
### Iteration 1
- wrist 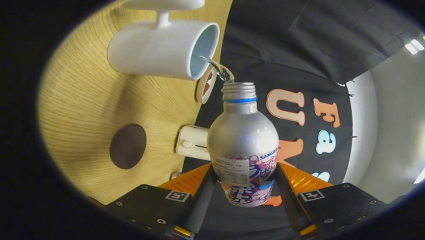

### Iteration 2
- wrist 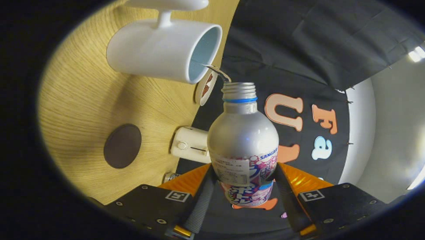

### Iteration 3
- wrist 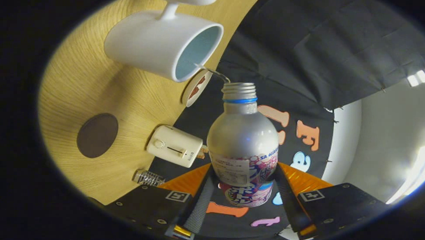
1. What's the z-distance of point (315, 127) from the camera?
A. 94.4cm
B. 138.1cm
A. 94.4cm
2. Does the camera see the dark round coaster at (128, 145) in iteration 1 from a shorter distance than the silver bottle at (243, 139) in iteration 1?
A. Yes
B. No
B. No
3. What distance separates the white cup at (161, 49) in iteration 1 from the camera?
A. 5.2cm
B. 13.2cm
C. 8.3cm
C. 8.3cm
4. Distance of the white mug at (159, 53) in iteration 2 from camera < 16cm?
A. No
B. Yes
B. Yes
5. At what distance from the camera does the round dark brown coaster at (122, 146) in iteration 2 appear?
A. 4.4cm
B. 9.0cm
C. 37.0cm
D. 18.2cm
D. 18.2cm
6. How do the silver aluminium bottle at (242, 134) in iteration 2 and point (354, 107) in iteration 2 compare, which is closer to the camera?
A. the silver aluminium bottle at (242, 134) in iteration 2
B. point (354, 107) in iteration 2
A. the silver aluminium bottle at (242, 134) in iteration 2
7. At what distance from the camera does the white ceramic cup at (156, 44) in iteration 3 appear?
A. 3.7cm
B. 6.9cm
B. 6.9cm
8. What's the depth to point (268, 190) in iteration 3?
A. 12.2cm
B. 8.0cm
A. 12.2cm
